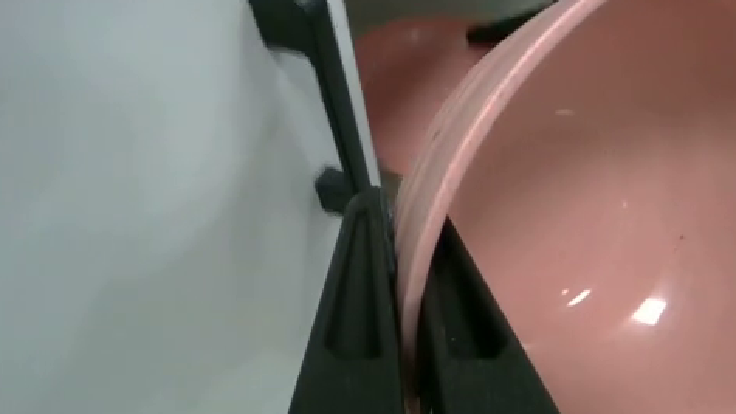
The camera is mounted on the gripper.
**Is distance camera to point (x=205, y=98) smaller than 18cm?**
Yep

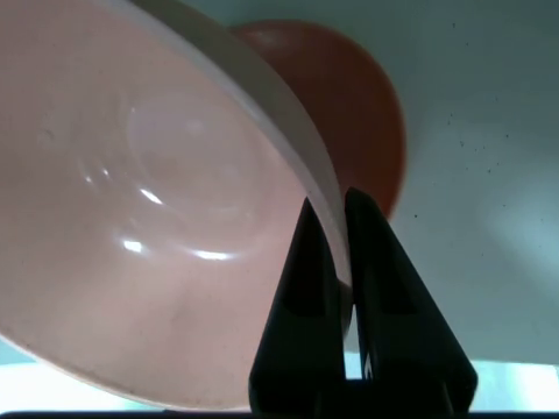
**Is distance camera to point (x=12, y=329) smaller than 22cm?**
Yep

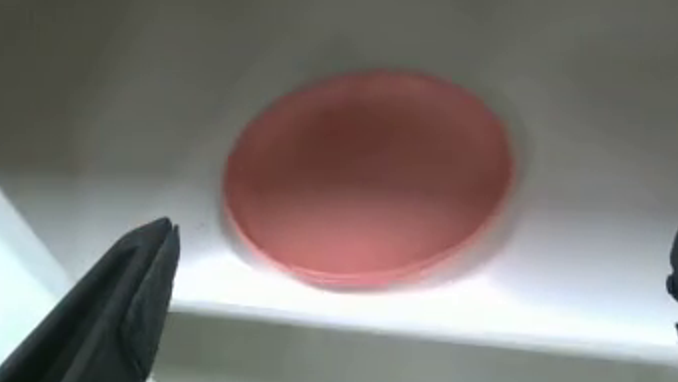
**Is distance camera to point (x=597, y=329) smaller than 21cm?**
Nope

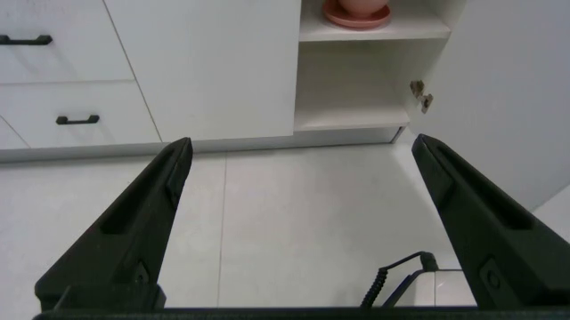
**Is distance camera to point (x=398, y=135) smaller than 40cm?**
Nope

